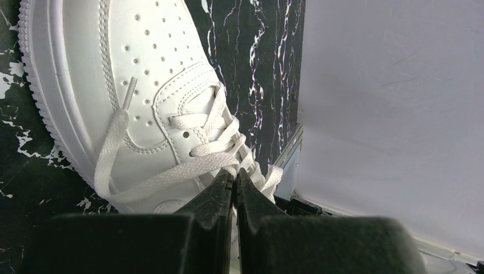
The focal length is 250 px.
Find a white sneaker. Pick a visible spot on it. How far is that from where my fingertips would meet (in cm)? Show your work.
Where the fingertips would meet: pixel (233, 168), depth ≈ 14.9 cm
White sneaker: pixel (116, 63), depth ≈ 12.2 cm
Ahead = object depth − fingertip depth = 12.2 − 14.9 = -2.7 cm
Right of the fingertips ≈ -5.8 cm
Down from the fingertips ≈ -5.6 cm
Distance = √(ahead² + right² + down²) = √((-2.7)² + (-5.8)² + (-5.6)²) = 8.5 cm
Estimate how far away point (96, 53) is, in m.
0.12
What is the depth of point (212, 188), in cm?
10.5
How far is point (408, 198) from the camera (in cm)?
64.5
